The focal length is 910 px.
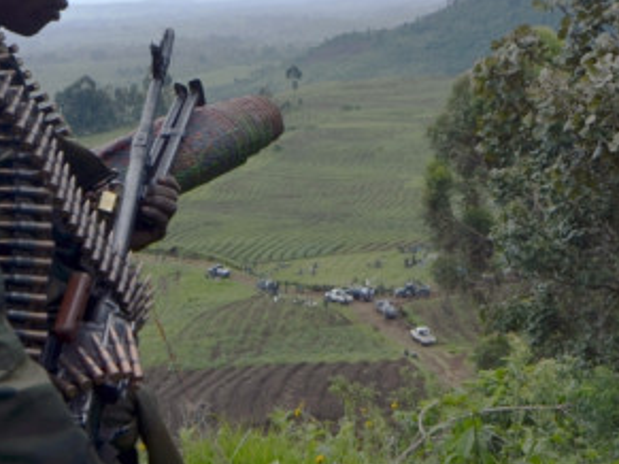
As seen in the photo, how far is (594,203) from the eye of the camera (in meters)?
11.8

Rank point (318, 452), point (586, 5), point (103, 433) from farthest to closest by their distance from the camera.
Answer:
point (586, 5) > point (318, 452) > point (103, 433)

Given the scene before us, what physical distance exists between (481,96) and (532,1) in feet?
5.05

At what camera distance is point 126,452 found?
2500 mm

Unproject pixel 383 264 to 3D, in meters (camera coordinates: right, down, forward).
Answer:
(5.10, 2.28, 64.12)

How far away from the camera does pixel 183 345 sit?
1897 inches

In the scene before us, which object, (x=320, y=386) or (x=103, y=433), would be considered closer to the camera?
(x=103, y=433)

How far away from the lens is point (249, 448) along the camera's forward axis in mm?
4570

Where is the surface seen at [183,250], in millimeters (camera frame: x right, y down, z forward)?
(-9594, 1354, 68388)

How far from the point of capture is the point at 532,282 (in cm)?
1425

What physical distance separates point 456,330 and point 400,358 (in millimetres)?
8728

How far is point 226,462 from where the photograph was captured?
4.48 metres

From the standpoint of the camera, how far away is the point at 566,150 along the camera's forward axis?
1099 centimetres

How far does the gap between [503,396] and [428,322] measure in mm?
45167

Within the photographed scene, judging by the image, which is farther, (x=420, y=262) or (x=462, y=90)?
(x=420, y=262)

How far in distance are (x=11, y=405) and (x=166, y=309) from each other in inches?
2133

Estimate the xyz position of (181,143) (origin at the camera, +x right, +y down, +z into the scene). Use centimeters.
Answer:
(-41, -28, 286)

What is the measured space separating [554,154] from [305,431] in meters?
7.79

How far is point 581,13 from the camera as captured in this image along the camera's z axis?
927cm

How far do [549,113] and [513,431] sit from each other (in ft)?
14.3

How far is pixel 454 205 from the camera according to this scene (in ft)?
100

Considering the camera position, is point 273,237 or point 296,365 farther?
point 273,237

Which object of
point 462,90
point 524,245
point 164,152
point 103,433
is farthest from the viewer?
point 462,90
